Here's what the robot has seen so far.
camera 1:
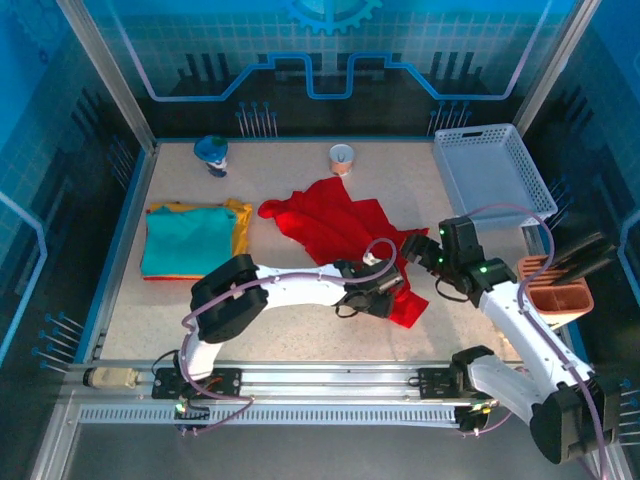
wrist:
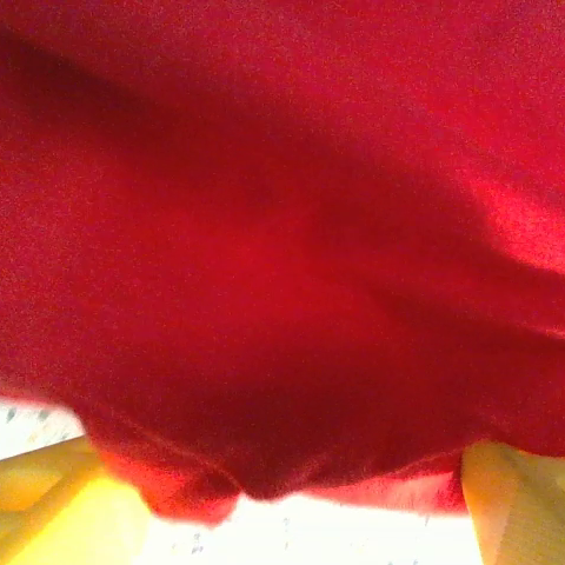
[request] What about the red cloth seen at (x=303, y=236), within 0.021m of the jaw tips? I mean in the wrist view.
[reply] no
